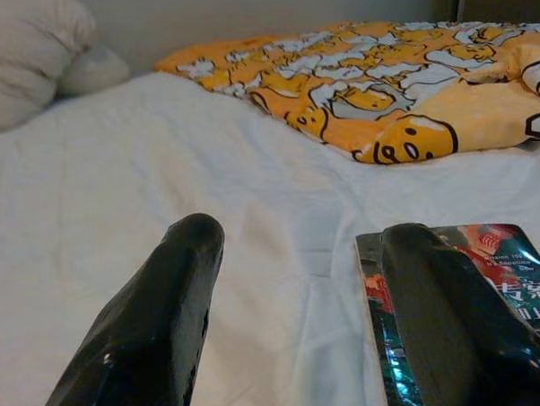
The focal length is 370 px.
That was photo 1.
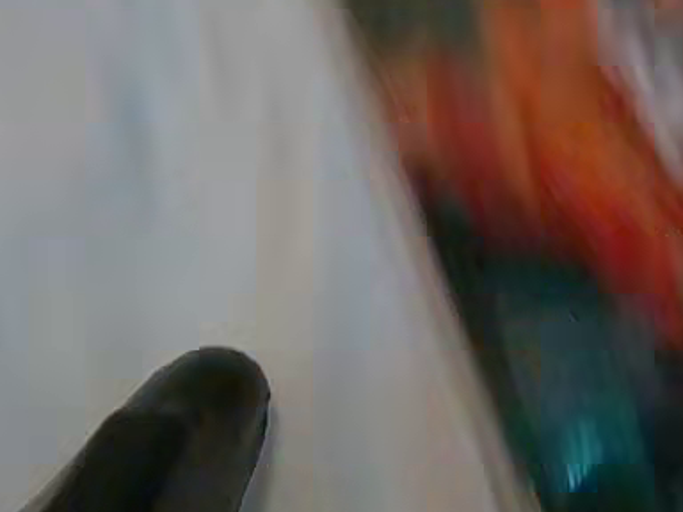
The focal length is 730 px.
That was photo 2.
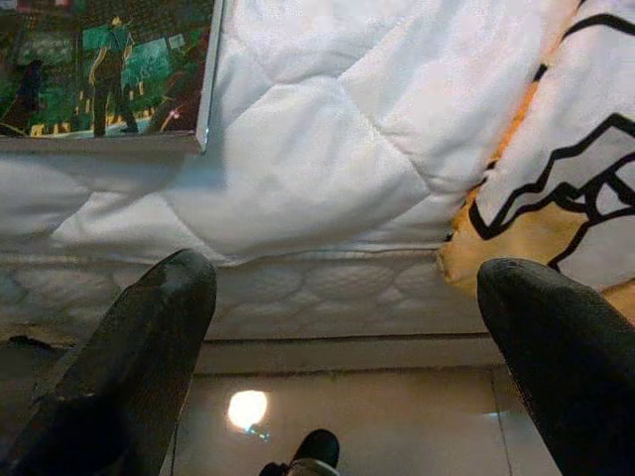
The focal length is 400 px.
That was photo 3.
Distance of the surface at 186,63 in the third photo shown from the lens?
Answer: 20.8cm
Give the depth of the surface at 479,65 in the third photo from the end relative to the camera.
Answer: 68.3cm
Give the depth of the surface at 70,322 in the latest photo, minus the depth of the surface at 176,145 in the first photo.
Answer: -22.5cm
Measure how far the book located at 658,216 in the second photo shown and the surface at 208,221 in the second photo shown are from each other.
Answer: 8.5cm
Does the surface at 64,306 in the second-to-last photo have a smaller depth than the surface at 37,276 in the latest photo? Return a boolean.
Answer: true
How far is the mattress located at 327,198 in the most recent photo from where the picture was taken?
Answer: 22.9cm
